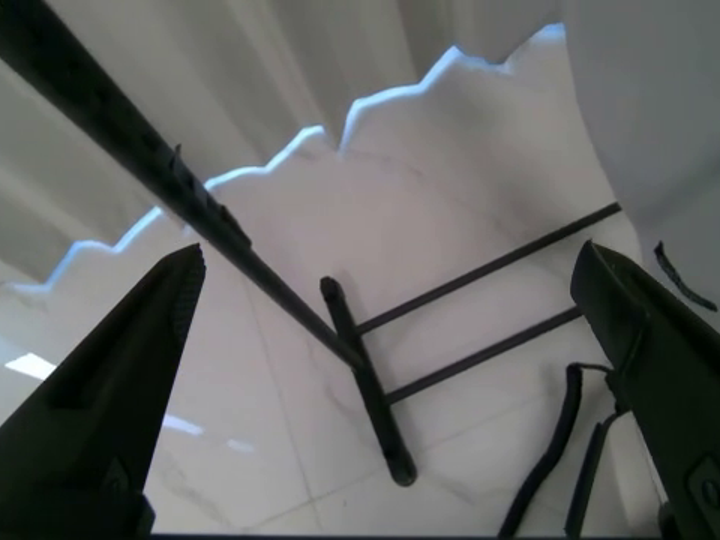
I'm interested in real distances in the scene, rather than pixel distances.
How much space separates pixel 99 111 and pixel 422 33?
905 mm

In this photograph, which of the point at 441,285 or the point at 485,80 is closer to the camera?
the point at 441,285

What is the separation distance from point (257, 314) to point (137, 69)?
525 millimetres

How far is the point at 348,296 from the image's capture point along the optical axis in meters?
0.972

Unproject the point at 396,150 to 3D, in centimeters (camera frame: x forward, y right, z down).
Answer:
(110.1, 8.2, -26.7)

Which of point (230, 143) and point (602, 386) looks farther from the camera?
point (230, 143)

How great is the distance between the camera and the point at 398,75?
1.127 meters

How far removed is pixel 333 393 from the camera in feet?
2.911

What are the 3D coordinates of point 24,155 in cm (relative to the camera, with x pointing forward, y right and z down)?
(96.1, -67.4, -23.1)

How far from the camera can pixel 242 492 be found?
849 millimetres

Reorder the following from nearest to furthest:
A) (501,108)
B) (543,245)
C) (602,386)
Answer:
(602,386) → (543,245) → (501,108)

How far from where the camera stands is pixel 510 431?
2.554ft

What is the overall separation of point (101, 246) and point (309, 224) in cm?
55.2

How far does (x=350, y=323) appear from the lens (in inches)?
36.36

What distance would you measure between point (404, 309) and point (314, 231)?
28.1 cm

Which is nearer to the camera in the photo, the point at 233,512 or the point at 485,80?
the point at 233,512

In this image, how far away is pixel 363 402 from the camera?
0.859 metres

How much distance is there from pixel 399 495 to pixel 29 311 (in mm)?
1011

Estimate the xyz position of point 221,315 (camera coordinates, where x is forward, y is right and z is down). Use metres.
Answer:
(1.030, -0.294, 0.097)

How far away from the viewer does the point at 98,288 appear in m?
1.158

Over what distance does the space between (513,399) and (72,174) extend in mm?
990

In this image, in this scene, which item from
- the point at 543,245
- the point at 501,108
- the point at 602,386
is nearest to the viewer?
the point at 602,386

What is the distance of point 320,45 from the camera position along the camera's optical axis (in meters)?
1.004
